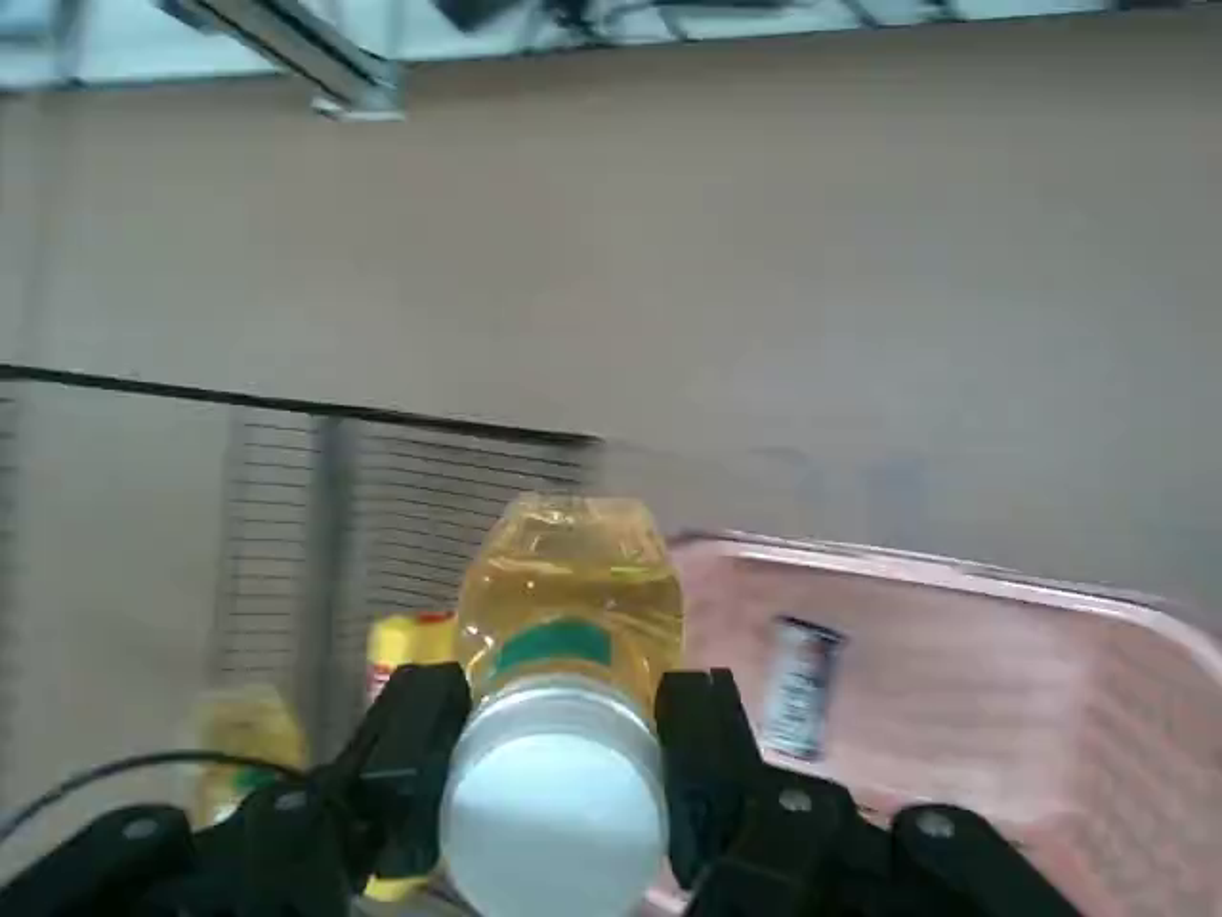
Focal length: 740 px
<question>the small whitish packet, width
(in mm) Roughly is fine. Return JSON.</question>
<answer>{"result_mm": 40}</answer>
<question>How far off is the bottle at (x=569, y=600) from whoever took this picture? (in mm) Roughly is fine. Return JSON.</question>
<answer>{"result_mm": 171}</answer>
<question>I'd like the distance from the camera to the small whitish packet. (in mm) Roughly is fine. Return JSON.</question>
<answer>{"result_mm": 495}</answer>
<question>What would a ruler say the small whitish packet is, lengthwise? (in mm) Roughly is fine. Return JSON.</question>
<answer>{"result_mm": 89}</answer>
